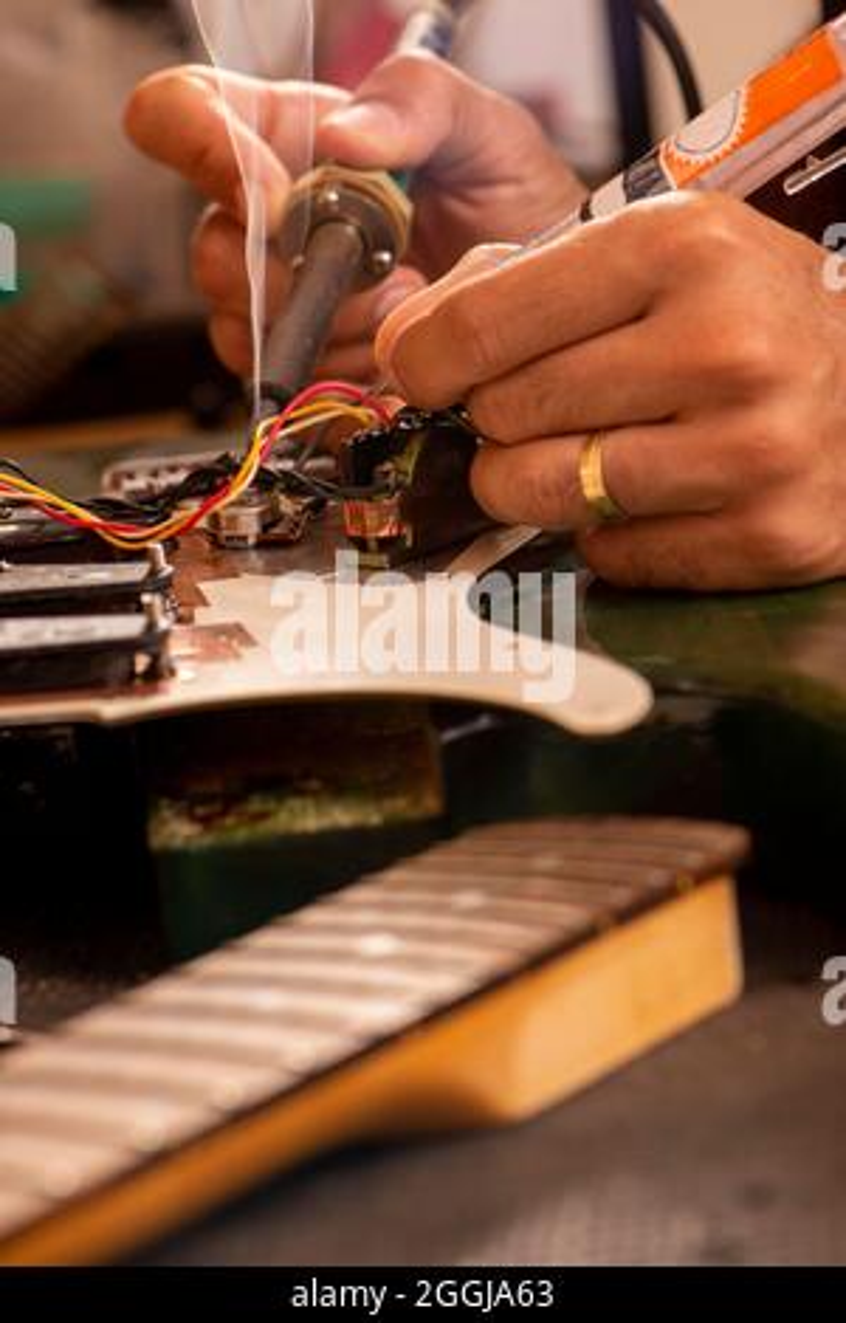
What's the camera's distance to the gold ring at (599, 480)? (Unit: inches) 21.0 inches
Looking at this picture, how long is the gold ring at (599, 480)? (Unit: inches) 0.7 inches
